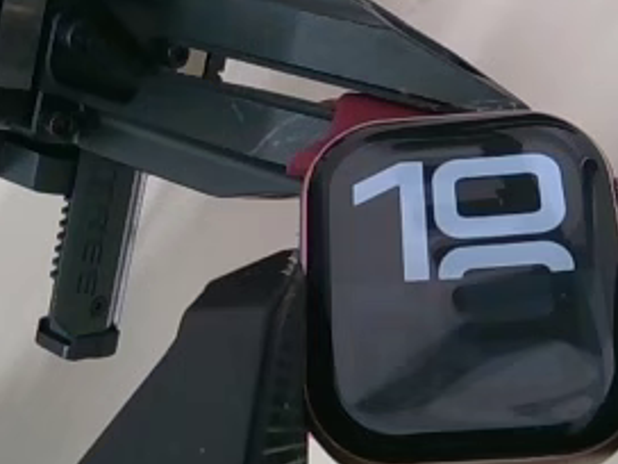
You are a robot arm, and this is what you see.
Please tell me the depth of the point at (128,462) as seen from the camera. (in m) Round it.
About 0.07 m.

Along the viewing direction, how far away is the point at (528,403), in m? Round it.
About 0.09 m.

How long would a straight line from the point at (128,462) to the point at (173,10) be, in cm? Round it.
About 9 cm.

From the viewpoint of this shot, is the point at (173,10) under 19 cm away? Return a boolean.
True

